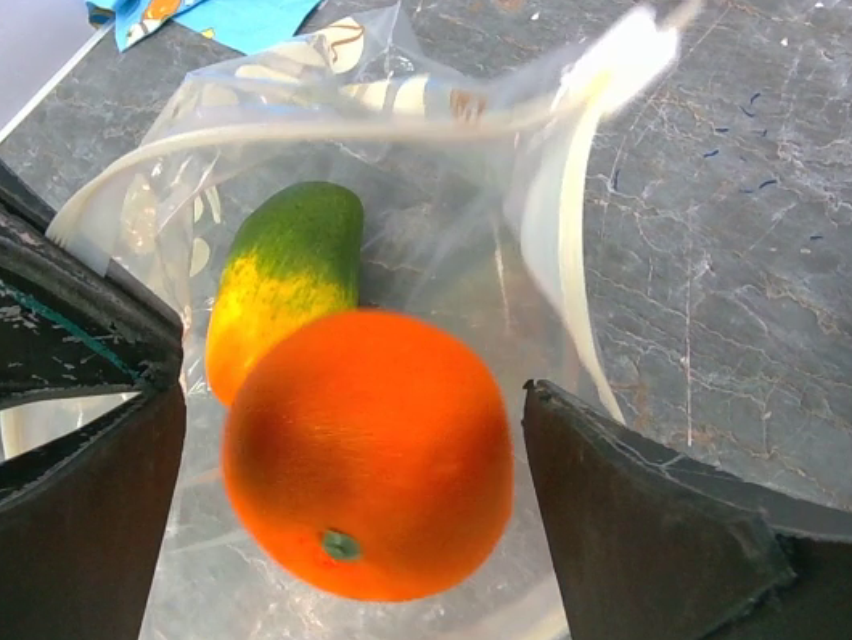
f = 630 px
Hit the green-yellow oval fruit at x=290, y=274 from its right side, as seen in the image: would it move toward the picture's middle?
no
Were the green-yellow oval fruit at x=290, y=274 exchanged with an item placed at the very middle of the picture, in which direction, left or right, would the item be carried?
left
